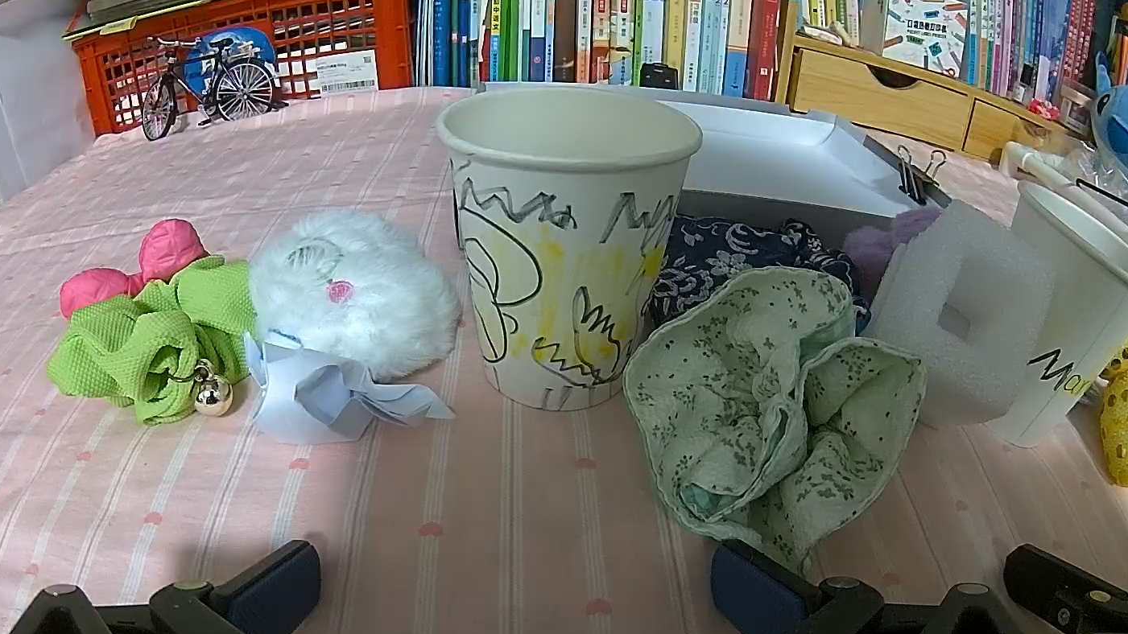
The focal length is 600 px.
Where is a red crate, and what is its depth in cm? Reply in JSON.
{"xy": [351, 10], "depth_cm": 44.7}
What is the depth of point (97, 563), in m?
0.142
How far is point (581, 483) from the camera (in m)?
0.172
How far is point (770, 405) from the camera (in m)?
0.130
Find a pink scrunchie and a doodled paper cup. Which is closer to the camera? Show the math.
Pink scrunchie: at (171, 243), depth ≈ 19.6 cm
Doodled paper cup: at (565, 181), depth ≈ 13.5 cm
Compare the depths: 13.5 < 19.6
Answer: doodled paper cup
